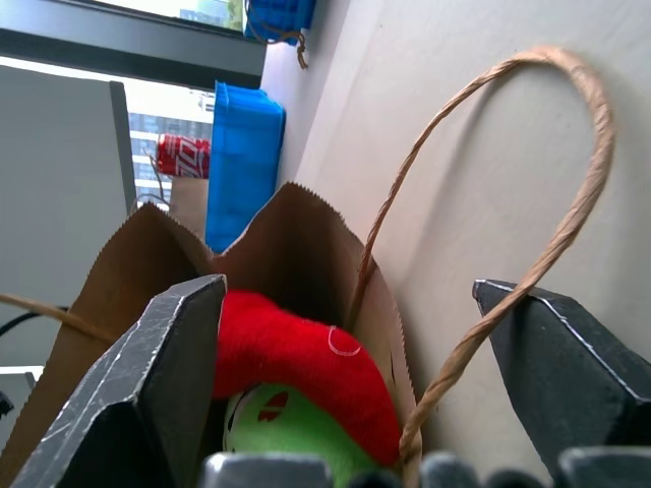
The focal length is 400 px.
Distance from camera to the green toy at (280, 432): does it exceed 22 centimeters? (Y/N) N
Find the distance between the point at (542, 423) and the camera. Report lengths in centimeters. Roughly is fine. Looks like 8 centimeters.
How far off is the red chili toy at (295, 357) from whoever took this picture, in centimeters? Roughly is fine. Depth: 14 centimeters.
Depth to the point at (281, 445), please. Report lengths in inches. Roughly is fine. 5 inches or so.
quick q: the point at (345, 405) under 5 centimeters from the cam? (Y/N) N
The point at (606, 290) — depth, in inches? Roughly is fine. About 3 inches from the camera.
